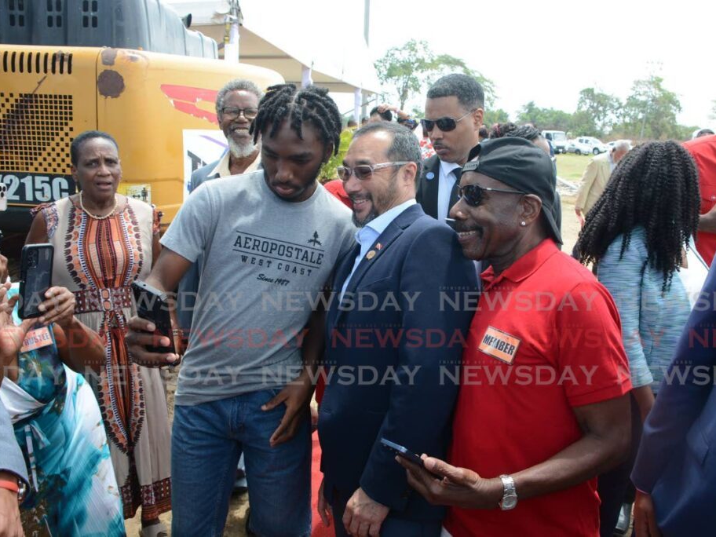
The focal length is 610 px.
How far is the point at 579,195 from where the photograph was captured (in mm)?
7912

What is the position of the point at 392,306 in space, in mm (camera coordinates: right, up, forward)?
(110, -122, 1943)

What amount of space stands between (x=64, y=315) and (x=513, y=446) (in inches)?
66.0

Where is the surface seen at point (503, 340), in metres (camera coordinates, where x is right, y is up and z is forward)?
(0.42, -0.21, 1.75)

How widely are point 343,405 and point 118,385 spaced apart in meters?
1.70

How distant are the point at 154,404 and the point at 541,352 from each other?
2335 millimetres

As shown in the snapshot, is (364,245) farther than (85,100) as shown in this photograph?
No

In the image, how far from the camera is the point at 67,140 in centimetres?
487

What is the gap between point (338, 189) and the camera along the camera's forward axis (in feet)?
14.1

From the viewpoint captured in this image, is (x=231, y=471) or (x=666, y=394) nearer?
(x=666, y=394)

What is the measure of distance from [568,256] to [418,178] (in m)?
0.70

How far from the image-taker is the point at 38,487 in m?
2.35

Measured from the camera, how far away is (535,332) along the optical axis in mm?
1706

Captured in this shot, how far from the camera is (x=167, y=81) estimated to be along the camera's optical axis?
4.93 meters

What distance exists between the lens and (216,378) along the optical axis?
7.61 ft

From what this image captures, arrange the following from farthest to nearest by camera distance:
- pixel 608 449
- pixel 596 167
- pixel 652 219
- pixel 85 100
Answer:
pixel 596 167 → pixel 85 100 → pixel 652 219 → pixel 608 449

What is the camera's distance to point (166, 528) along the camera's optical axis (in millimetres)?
3342

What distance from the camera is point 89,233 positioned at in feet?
10.5

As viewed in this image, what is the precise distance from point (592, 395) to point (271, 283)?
1205 mm

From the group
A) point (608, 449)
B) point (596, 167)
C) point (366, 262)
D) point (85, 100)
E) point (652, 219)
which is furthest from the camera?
point (596, 167)

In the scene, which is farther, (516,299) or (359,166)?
(359,166)

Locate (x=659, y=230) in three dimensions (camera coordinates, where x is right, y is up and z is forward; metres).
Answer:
(1.23, 0.16, 2.44)

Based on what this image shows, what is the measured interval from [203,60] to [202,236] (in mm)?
3645
